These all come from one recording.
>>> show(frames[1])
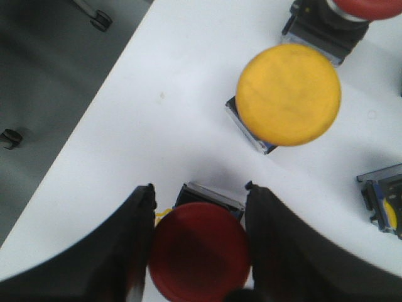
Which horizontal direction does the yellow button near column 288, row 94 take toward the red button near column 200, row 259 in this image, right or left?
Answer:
left
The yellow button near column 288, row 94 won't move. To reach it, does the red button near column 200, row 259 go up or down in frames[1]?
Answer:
up
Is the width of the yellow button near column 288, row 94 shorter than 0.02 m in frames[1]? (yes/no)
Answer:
no
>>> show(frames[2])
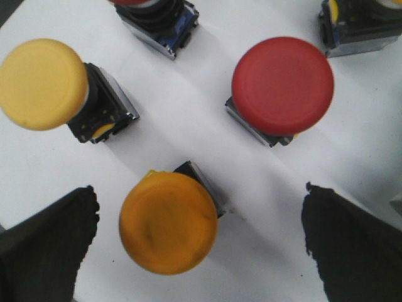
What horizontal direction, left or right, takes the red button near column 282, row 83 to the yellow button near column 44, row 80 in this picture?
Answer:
left
